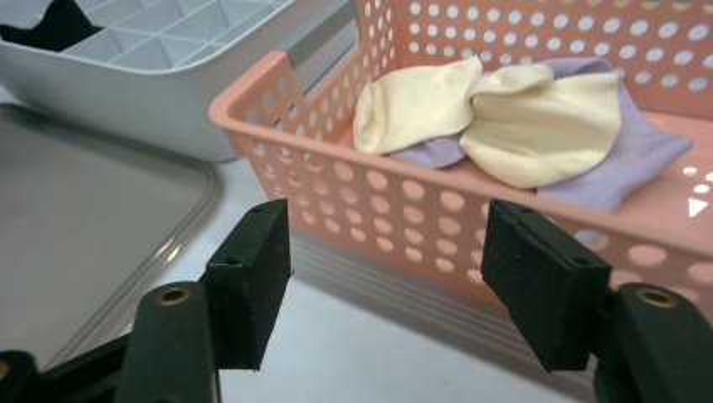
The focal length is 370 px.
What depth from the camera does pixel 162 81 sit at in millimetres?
211

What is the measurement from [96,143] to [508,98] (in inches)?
12.49

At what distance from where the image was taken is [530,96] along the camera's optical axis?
0.210m

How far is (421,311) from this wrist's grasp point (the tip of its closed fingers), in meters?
0.084

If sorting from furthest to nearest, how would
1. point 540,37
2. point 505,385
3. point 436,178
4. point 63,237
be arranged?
point 540,37 > point 63,237 > point 505,385 > point 436,178

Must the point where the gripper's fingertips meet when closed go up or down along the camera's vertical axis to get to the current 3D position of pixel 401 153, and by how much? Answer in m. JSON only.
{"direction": "up", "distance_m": 0.038}

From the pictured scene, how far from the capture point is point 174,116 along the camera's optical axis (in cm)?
23.4

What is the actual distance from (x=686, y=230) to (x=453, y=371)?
147 mm

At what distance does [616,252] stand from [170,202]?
0.246 meters

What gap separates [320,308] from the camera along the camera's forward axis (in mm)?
185

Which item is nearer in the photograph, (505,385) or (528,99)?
(505,385)

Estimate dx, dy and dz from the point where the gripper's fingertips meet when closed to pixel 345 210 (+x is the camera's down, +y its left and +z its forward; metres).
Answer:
(-0.002, 0.013, 0.060)

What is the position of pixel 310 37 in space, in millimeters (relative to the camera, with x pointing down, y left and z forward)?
(-95, 26, 211)

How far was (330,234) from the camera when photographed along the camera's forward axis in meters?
0.198

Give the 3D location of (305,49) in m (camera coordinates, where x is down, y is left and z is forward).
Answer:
(-0.087, 0.029, 0.208)

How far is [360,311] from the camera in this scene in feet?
0.594

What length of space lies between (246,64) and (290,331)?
16.8 cm

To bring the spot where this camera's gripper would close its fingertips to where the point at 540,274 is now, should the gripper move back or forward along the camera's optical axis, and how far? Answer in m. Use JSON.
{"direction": "back", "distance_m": 0.036}

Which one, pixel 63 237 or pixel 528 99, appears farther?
pixel 63 237

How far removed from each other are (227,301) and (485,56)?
0.928 feet

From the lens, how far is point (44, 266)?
0.726 feet

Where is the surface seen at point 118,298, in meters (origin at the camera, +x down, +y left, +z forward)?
(0.053, 0.131, 0.200)

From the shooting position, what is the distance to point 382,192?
14.7cm

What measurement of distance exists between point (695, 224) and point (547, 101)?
0.328 ft

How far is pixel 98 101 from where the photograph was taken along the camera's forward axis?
10.46 inches

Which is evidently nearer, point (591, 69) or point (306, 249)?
point (306, 249)

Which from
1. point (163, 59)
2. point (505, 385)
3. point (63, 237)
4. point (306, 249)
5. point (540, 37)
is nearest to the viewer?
point (505, 385)
